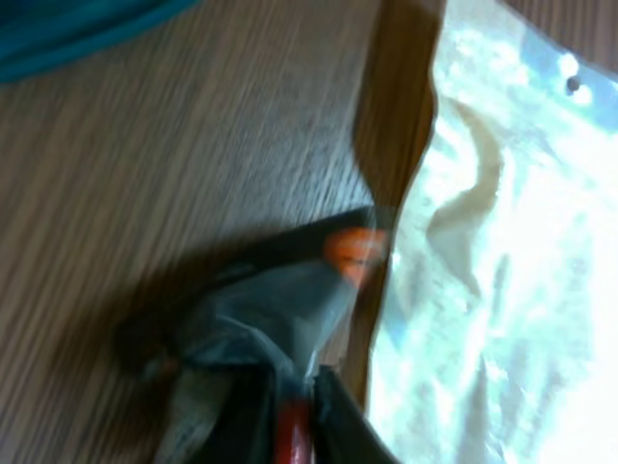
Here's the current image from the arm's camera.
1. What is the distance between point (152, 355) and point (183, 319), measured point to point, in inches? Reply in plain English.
Estimated: 0.5 inches.
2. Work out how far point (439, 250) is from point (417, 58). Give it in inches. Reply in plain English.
About 2.8 inches.
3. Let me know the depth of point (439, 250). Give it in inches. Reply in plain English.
Somewhere near 5.8 inches.
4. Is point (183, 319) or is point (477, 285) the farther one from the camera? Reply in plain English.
I think point (477, 285).
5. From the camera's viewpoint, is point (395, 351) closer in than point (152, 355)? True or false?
false
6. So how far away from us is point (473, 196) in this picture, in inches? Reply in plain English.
Its depth is about 6.2 inches.
